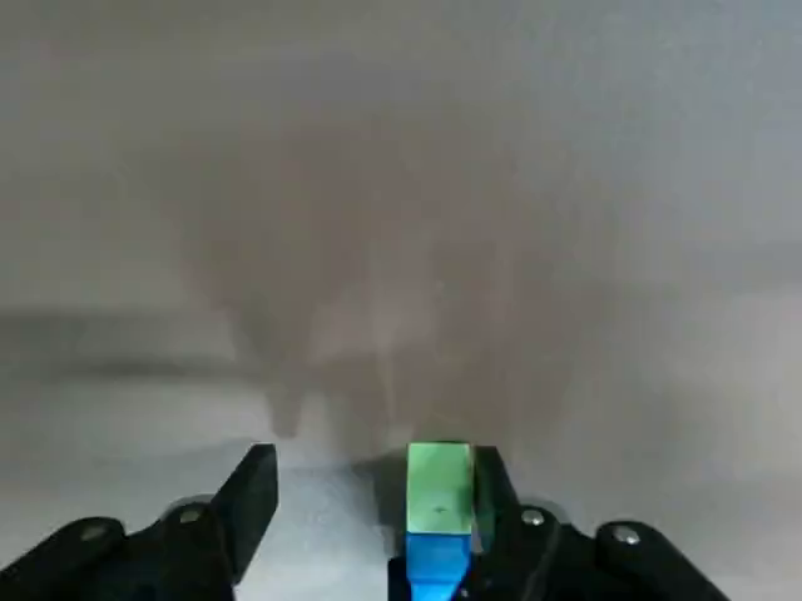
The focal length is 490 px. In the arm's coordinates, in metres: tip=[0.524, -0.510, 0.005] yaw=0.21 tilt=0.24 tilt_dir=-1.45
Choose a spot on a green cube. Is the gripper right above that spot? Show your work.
Green cube: pixel (440, 486)
Going straight down, the gripper lands at: (378, 459)
Gap right in the image ≈ 0.021 m
Gap up in the image ≈ -0.003 m
Image right, in the arm's axes = (cos(yaw), sin(yaw)) = (cos(0.21), sin(0.21)) = (0.978, 0.208)
Image up, in the arm's axes = (-sin(yaw), cos(yaw)) = (-0.208, 0.978)
Move = gap right × image right + gap up × image up = 0.021 × (0.978, 0.208) + (-0.003) × (-0.208, 0.978) = (0.021, 0.001) m
Goal = tip + move = (0.524, -0.510) + (0.021, 0.001) = (0.545, -0.509) m
Length of the move = √(0.021² + 0.001²) = 0.021 m
Lined up (within 0.02 m)? 0.021 ≥ 0.02, so no
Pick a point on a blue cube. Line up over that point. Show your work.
Blue cube: pixel (437, 562)
Going straight down, the gripper lands at: (378, 459)
Gap right in the image ≈ 0.020 m
Gap up in the image ≈ -0.023 m
Image right, in the arm's axes = (cos(yaw), sin(yaw)) = (cos(0.21), sin(0.21)) = (0.978, 0.208)
Image up, in the arm's axes = (-sin(yaw), cos(yaw)) = (-0.208, 0.978)
Move = gap right × image right + gap up × image up = 0.020 × (0.978, 0.208) + (-0.023) × (-0.208, 0.978) = (0.024, -0.018) m
Goal = tip + move = (0.524, -0.510) + (0.024, -0.018) = (0.548, -0.528) m
Length of the move = √(0.024² + (-0.018)²) = 0.030 m
Lined up before moving (within 0.02 m)? 0.030 ≥ 0.02, so no
